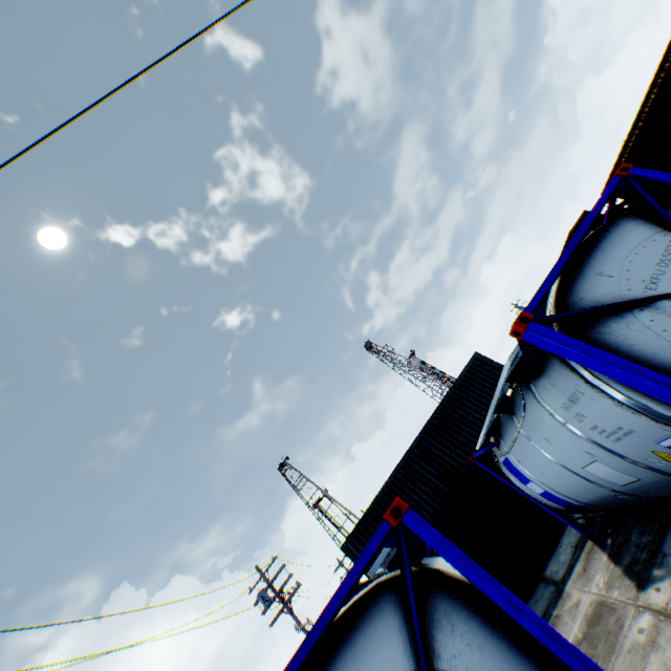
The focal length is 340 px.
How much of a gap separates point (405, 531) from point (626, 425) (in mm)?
2841

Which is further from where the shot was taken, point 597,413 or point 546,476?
point 546,476

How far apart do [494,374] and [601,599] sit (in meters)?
12.7

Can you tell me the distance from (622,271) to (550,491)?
5326 millimetres

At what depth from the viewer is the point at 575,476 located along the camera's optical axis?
5703mm

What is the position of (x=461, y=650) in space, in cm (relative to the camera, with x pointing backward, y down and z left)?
(-257, 241, -97)

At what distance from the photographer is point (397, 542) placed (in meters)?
2.97

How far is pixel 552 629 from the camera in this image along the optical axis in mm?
2416

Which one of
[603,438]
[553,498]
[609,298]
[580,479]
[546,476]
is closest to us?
[609,298]

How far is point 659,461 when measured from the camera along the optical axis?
3941 mm

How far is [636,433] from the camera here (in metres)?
3.75

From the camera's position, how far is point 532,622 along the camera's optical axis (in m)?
2.46

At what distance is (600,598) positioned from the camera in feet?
19.9

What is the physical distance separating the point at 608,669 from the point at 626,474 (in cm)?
282

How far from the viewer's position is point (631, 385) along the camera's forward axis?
3.23m

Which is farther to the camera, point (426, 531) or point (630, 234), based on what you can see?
point (630, 234)

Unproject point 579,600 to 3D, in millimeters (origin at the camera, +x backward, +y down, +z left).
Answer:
(-6758, 5332, -4910)

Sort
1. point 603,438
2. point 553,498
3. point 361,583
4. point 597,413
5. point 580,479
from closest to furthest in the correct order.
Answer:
point 361,583 < point 597,413 < point 603,438 < point 580,479 < point 553,498

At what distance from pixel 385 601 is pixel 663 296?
13.2ft

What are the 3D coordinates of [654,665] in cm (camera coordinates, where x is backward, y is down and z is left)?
(-403, 396, -383)

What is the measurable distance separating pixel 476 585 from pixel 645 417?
2508 mm

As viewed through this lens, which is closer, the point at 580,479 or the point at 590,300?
the point at 590,300

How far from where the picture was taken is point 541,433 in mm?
5473
